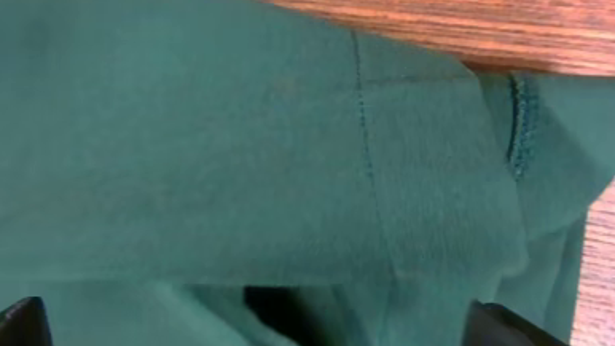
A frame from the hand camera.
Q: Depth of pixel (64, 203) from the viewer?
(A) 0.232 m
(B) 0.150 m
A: (B) 0.150 m
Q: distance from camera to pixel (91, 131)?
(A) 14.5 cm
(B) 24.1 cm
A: (A) 14.5 cm
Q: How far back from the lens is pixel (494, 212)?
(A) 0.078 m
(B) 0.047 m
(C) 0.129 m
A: (C) 0.129 m
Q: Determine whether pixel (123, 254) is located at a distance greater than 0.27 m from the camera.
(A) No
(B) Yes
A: (A) No
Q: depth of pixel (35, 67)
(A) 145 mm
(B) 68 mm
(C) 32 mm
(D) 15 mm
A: (A) 145 mm
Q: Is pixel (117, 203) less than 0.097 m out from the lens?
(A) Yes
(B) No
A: (B) No
